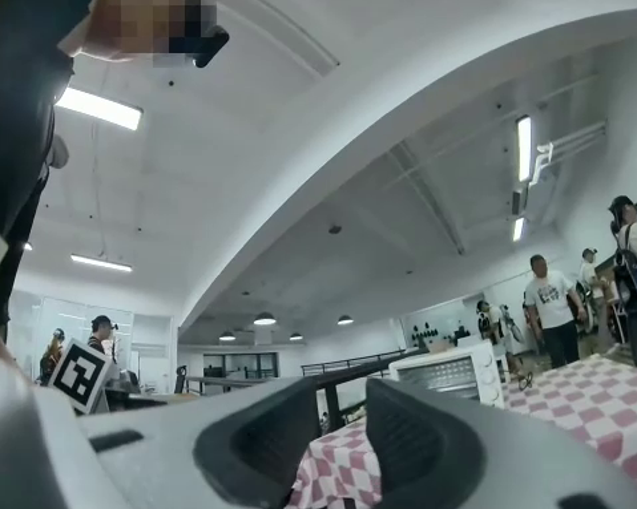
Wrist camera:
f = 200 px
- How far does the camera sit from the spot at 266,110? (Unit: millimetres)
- Maybe 2005 mm.
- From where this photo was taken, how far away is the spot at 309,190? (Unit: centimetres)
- 138.1 cm from the camera.
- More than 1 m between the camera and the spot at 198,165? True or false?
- true
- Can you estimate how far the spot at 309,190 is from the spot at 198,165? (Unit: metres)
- They're about 1.990 m apart.
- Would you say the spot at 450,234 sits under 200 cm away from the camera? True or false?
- false
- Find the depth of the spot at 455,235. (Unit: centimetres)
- The depth is 433.5 cm.
